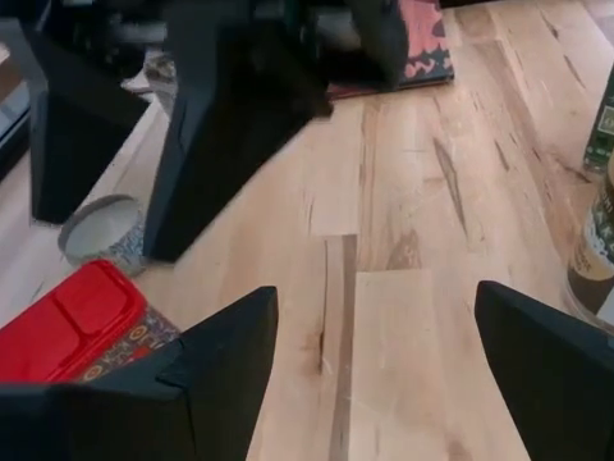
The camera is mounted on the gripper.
Input: Turning the camera which way, left or right, would succeed in moving the red lid toward the centre of the frame?
Output: left
Input: If the wrist turned the camera toward the red lid, would it be turning right or left?
Output: left
